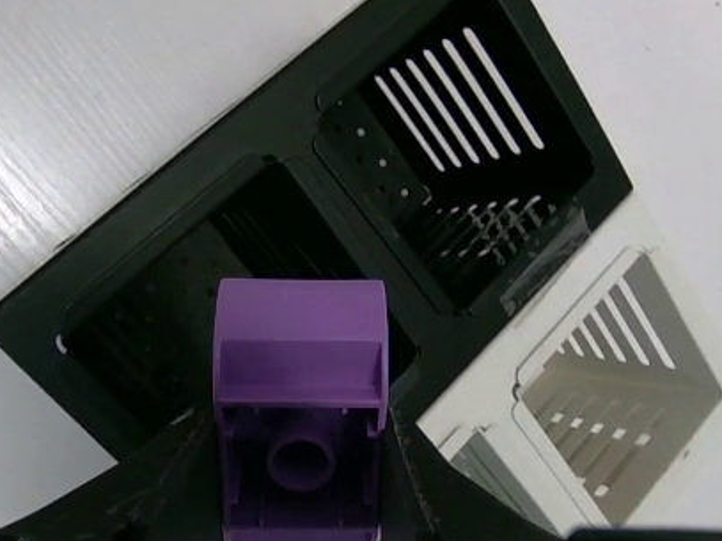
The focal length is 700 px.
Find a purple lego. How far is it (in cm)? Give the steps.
Location: (300, 350)
Edges: (217, 415), (384, 415)
Span in the image = 384 - 217 = 167 px
Physical span ≈ 3.2 cm
Depth = focal length × physical span / span in the image = 700 × 3.2 / 167 = 13.4 cm
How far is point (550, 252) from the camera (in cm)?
23.2
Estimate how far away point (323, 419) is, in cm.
14.0
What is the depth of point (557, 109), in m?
0.23
